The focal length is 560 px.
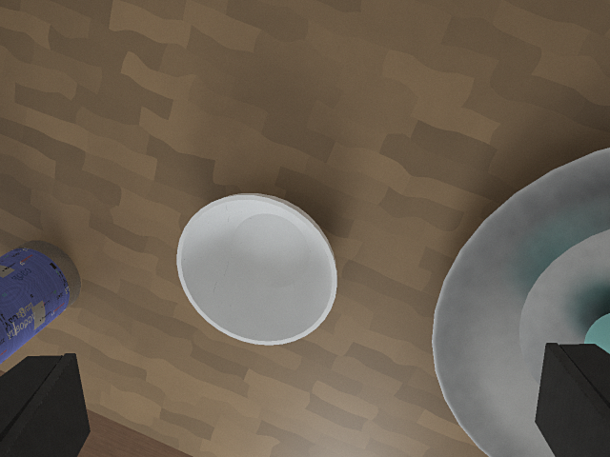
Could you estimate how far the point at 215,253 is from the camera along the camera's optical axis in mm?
386

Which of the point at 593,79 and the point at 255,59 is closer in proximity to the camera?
the point at 593,79

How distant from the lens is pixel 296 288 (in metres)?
0.387

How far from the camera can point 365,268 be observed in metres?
0.377

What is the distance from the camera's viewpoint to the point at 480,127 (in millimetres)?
326

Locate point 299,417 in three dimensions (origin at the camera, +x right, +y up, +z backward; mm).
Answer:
(-4, -148, -439)

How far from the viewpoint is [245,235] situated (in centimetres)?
38.4

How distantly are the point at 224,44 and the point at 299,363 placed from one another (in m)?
0.231

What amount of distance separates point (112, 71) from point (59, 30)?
4.2cm

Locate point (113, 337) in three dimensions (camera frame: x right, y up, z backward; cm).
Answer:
(-15.3, -8.8, -45.1)

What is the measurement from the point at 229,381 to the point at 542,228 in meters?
0.258

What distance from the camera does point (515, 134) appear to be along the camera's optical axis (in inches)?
12.73

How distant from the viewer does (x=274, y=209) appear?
1.205 feet

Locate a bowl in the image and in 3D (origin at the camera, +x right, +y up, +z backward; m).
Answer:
(257, 268), at (-0.033, -0.028, -0.392)

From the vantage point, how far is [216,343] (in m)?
0.430

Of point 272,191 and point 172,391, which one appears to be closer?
point 272,191

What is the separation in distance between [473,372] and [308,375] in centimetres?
12.1

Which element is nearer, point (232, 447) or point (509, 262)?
point (509, 262)
